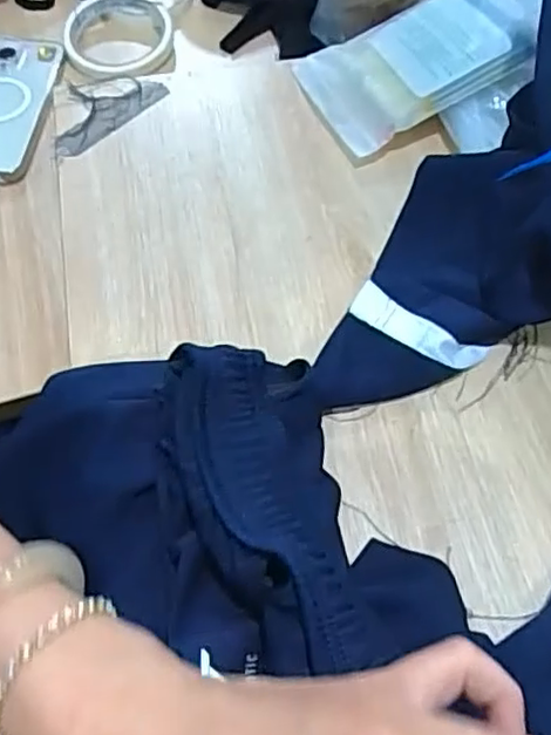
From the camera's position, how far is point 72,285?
1.576 feet

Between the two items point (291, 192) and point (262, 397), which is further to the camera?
point (291, 192)

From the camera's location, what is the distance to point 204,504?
344 mm

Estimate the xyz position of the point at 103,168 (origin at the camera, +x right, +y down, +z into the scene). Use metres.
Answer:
(-0.122, -0.143, 0.515)

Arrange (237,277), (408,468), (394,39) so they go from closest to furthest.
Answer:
(408,468) → (237,277) → (394,39)

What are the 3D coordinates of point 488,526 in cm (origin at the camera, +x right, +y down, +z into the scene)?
(11.6, 8.5, 40.3)

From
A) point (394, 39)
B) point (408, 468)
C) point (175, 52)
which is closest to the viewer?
point (408, 468)

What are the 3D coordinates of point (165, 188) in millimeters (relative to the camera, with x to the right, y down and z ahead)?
(-76, -126, 504)

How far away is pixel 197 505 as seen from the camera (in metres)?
0.35

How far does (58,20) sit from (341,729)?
64.6 cm

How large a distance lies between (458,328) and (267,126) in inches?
8.86

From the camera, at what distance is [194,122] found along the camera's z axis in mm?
536

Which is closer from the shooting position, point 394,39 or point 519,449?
point 519,449

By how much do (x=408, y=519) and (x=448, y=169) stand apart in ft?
0.71

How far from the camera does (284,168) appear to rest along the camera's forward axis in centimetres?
52.0

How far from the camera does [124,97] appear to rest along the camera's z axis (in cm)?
54.5

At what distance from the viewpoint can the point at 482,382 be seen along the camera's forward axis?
439 mm

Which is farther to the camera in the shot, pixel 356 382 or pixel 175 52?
pixel 175 52

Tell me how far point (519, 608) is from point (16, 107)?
20.29 inches

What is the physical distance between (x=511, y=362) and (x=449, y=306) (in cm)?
5.4

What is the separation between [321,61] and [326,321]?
0.23 meters

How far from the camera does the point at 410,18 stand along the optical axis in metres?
0.54

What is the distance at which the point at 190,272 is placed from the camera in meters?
0.47
